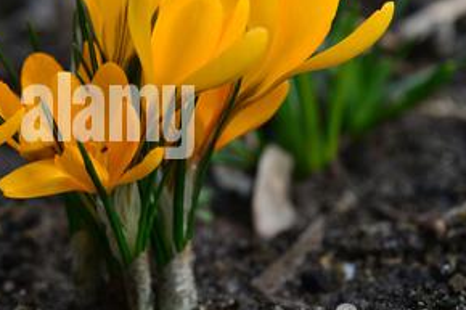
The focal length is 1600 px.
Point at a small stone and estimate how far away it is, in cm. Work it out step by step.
Position in the image: (273, 193)
Opposite edges: (270, 238), (275, 146)
Size in pixels = √((275 − 270)² + (238 − 146)²) = 92 px
Physical size ≈ 3.0 cm
Distance = focal length × physical size ÷ size in pixels = 1600 × 3.0 ÷ 92 = 52.2 cm
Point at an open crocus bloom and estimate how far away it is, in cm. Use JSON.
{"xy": [286, 34], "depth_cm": 37.7}
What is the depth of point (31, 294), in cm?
45.5
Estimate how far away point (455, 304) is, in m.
0.42
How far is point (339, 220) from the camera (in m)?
0.50
